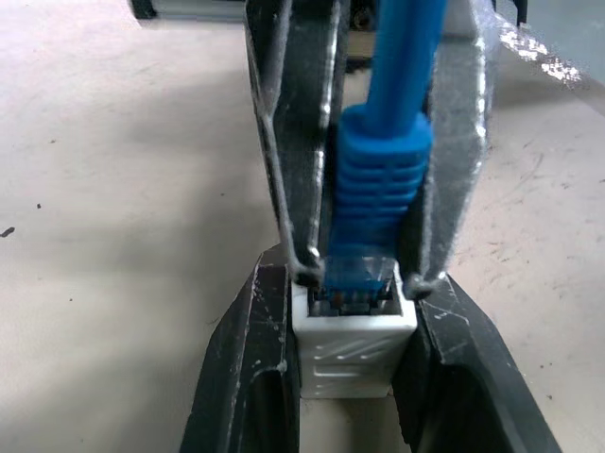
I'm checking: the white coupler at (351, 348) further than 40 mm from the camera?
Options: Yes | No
Yes
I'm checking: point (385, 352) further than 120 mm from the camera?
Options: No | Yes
No
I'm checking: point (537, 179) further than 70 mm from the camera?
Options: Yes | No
Yes
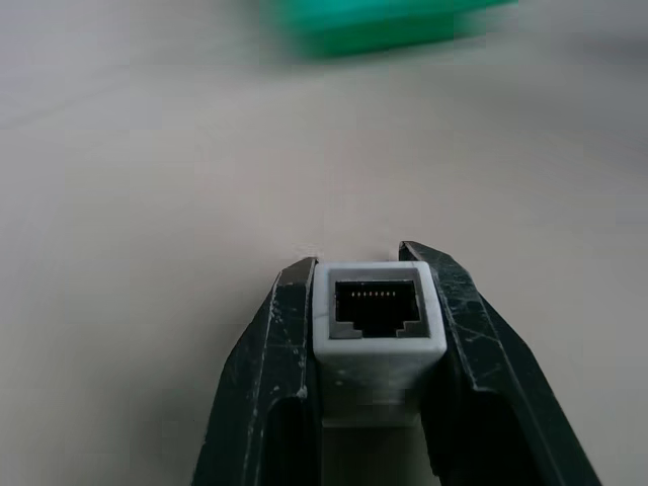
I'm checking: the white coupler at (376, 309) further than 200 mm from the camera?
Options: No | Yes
No
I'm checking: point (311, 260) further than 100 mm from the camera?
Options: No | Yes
No
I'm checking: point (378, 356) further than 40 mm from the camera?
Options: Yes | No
Yes
